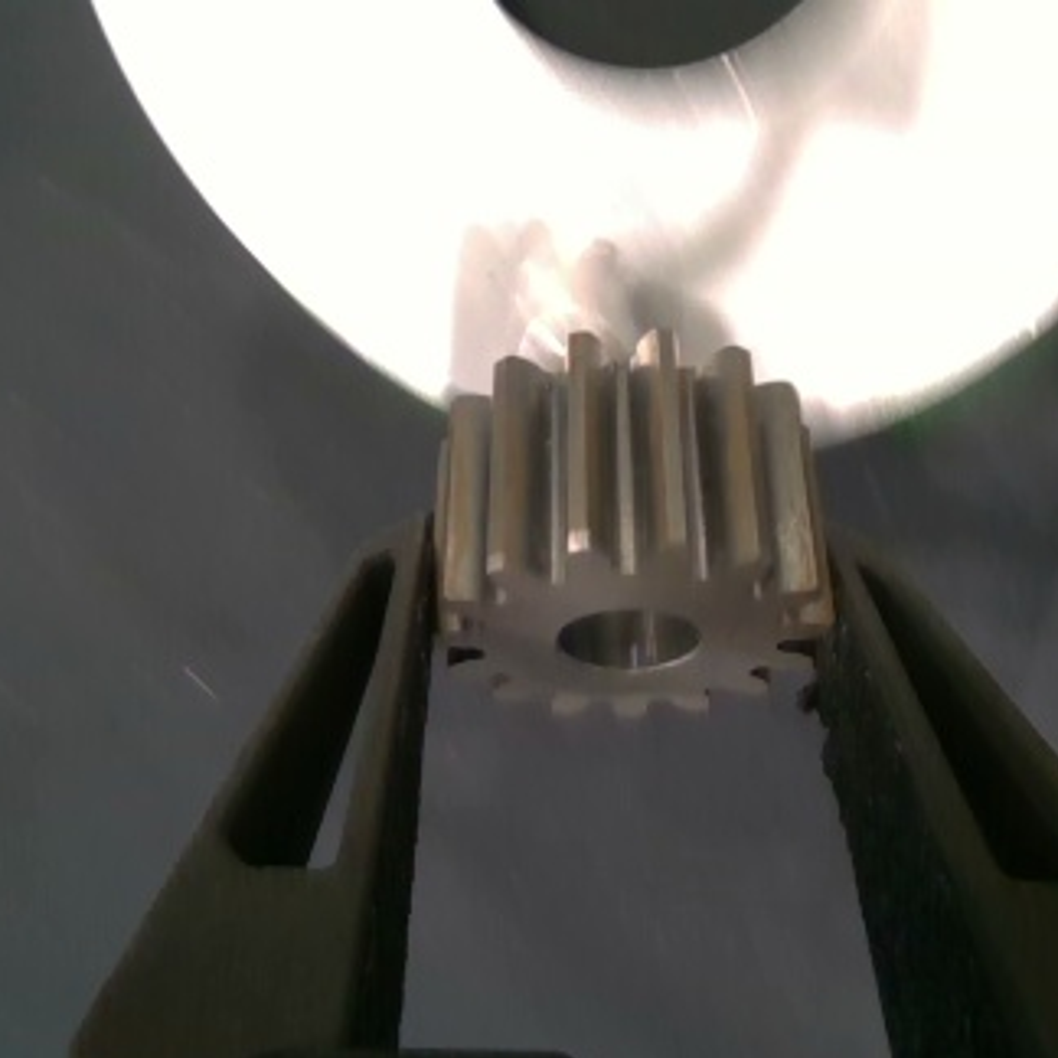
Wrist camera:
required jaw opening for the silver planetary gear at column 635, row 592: 0.039 metres.
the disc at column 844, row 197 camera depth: 0.135 metres.
